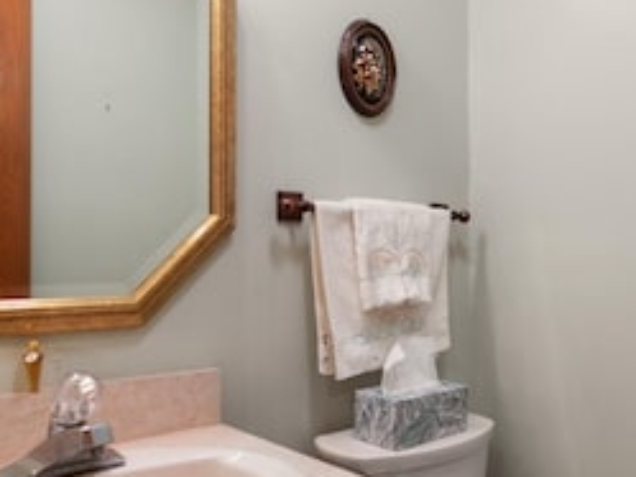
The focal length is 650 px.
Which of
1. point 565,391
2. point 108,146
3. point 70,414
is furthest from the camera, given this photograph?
point 565,391

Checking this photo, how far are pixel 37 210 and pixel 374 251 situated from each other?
0.64 m

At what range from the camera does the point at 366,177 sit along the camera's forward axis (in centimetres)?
152

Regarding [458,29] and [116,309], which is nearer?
[116,309]

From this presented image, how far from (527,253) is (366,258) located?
0.47 meters

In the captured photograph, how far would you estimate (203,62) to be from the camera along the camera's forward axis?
1.29 meters

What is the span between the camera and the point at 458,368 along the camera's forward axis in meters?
1.71

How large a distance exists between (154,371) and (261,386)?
23 cm

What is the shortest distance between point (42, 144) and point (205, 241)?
1.03ft

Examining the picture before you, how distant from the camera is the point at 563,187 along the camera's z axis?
151cm

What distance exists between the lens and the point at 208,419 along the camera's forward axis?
1256 millimetres

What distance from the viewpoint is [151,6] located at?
1.26 meters

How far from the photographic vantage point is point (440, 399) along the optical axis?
4.53 ft

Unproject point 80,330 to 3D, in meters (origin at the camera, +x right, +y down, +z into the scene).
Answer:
(-0.38, 0.15, 1.17)

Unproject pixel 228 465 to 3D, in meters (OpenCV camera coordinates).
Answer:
(-0.13, 0.35, 1.04)

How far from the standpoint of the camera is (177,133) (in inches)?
50.2

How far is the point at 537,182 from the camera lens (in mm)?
1569

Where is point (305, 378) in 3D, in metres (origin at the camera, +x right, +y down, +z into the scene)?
(-0.01, 0.30, 1.43)

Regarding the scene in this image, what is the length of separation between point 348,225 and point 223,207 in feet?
0.91

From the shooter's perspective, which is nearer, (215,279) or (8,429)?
(8,429)

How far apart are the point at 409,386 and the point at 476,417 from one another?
0.80 ft

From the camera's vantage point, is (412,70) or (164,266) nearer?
(164,266)

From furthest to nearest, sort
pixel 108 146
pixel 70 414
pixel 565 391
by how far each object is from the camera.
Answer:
pixel 565 391 → pixel 108 146 → pixel 70 414
